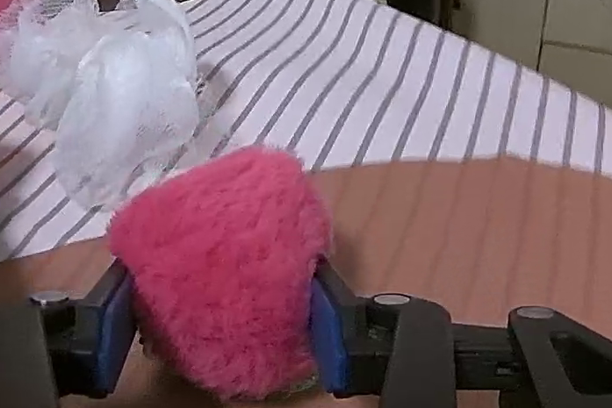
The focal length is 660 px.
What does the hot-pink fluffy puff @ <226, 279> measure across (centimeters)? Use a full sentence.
In reality, the hot-pink fluffy puff @ <226, 279> is 4.2 centimeters wide.
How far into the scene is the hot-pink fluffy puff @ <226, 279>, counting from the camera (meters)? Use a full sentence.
The hot-pink fluffy puff @ <226, 279> has a depth from the camera of 0.127 meters.
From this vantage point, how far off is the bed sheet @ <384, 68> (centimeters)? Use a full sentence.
The bed sheet @ <384, 68> lies at roughly 27.5 centimeters from the camera.
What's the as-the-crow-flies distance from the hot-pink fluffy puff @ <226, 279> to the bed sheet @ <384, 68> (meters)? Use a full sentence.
In the real scene, the hot-pink fluffy puff @ <226, 279> and the bed sheet @ <384, 68> are separated by 0.173 meters, point to point.
